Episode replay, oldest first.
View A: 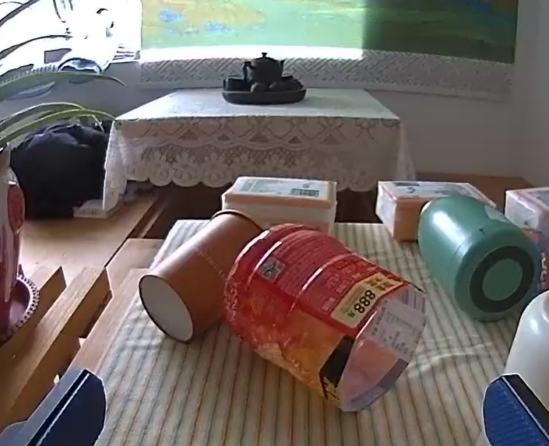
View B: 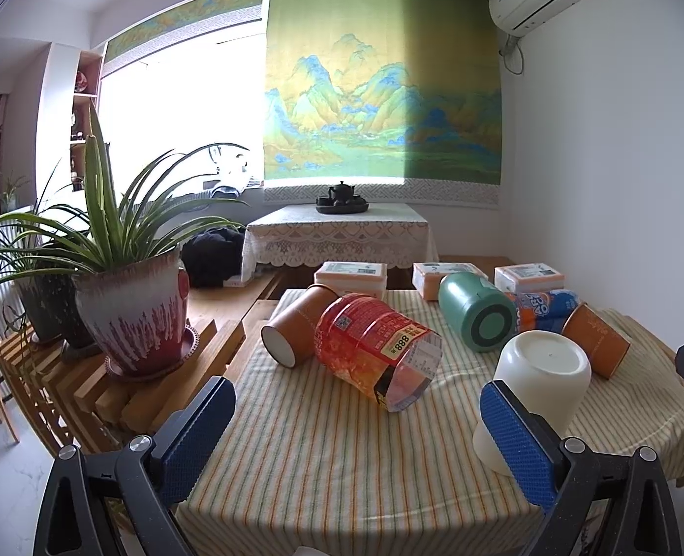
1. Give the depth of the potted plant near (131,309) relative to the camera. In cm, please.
26.2 cm
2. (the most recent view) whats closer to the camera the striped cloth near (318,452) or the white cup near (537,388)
the white cup
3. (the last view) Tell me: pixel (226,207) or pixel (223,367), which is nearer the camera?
pixel (223,367)
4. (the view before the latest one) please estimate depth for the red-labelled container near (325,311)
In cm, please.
23.6 cm
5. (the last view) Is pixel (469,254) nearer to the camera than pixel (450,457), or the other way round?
pixel (450,457)
